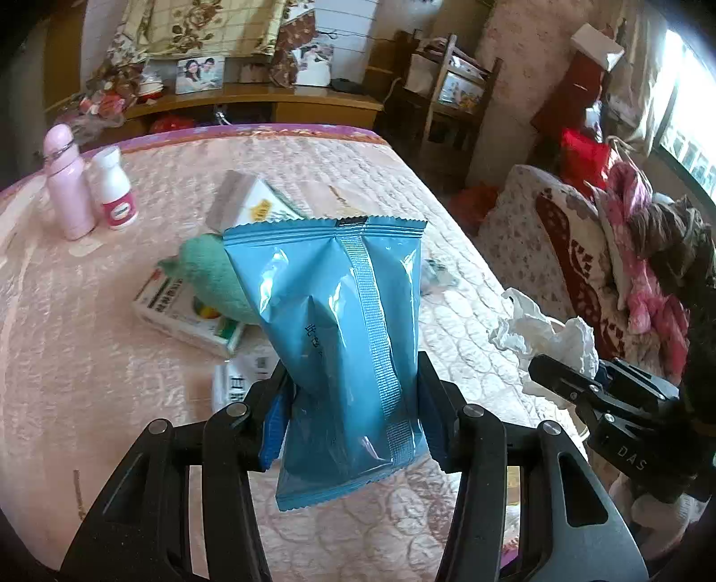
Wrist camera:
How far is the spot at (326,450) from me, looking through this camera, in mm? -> 88
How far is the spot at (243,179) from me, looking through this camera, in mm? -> 174
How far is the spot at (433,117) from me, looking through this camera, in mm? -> 1145
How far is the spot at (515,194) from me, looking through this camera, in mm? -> 800
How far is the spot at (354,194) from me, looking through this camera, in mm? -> 406
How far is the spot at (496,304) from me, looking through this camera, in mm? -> 320
